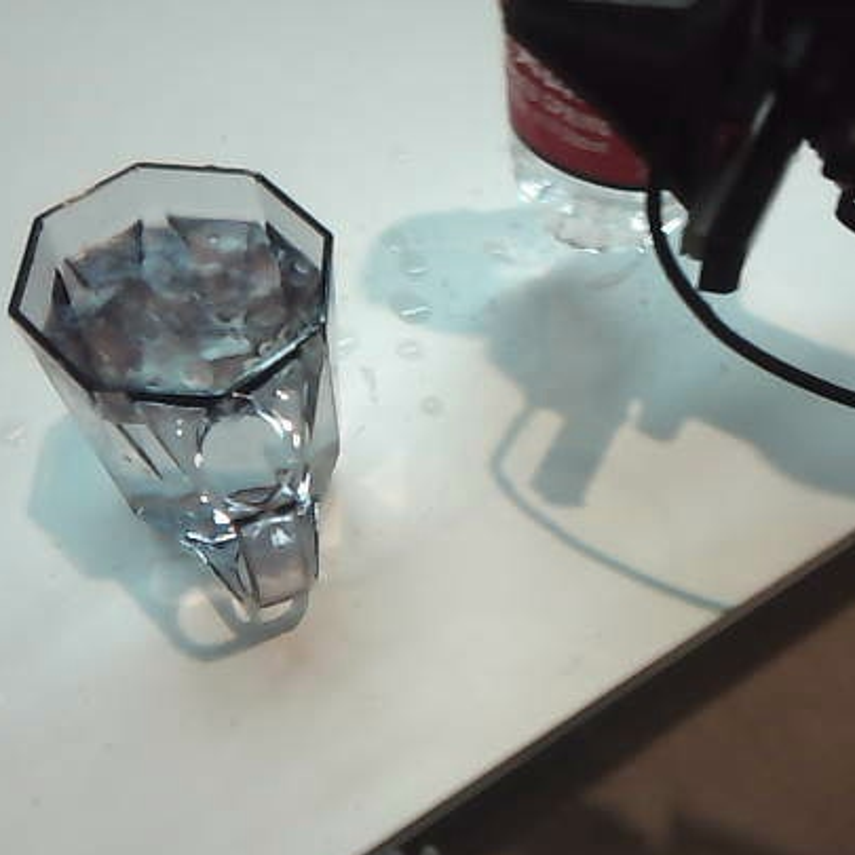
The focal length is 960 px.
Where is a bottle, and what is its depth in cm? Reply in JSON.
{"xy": [579, 169], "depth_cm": 32.1}
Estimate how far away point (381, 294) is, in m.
0.387
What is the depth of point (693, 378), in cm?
38.1
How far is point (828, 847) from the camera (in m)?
1.110
